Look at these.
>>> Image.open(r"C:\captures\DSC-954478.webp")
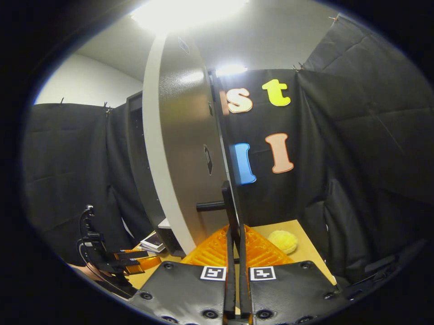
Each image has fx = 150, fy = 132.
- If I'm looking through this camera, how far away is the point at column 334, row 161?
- Approx. 41.8 centimetres.
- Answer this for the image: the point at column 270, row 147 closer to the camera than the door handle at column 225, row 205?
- Nope.
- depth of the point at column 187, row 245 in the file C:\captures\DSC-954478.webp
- Approx. 9.8 centimetres.
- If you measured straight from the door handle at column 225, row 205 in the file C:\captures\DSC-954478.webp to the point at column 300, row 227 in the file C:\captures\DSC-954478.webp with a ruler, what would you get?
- Approx. 47.5 centimetres.
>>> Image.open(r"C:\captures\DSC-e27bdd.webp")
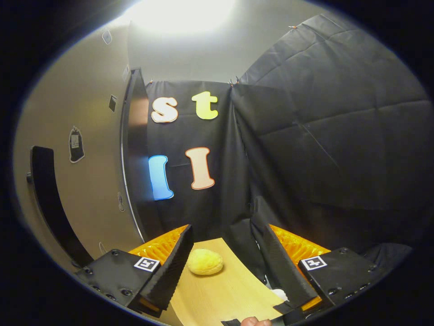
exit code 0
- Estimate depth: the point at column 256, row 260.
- Approx. 47.2 centimetres.
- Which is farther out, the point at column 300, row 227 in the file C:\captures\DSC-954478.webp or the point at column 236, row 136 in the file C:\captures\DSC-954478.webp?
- The point at column 236, row 136 in the file C:\captures\DSC-954478.webp.
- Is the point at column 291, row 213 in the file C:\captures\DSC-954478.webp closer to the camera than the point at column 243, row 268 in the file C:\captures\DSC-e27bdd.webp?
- Nope.
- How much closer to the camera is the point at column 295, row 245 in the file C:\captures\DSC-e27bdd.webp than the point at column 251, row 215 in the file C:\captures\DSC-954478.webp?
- 49.7 centimetres.
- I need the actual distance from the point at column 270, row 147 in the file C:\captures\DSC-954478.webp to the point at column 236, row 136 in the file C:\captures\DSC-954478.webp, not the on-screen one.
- Approx. 15.2 centimetres.
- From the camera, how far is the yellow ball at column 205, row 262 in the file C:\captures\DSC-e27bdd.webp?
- Approx. 27.3 centimetres.
